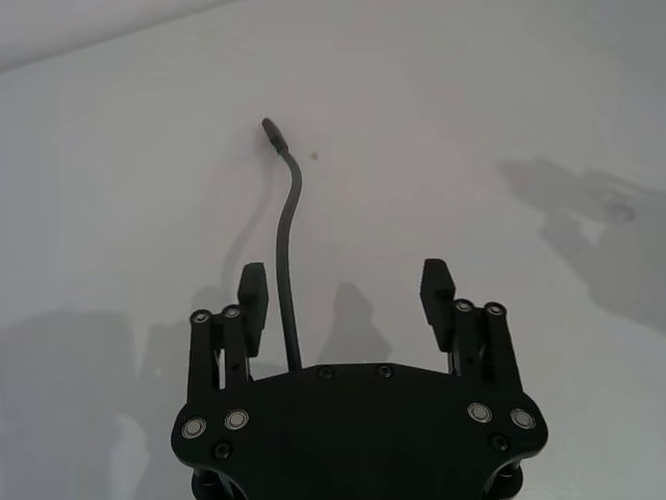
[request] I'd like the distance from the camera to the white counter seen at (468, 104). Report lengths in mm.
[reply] 336mm
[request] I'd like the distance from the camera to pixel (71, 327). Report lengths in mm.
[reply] 269mm
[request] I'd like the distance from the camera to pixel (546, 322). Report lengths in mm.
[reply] 244mm
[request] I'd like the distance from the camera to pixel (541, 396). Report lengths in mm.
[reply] 226mm
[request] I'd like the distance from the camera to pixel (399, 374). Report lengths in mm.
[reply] 110mm
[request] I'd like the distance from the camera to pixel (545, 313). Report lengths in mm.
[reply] 247mm
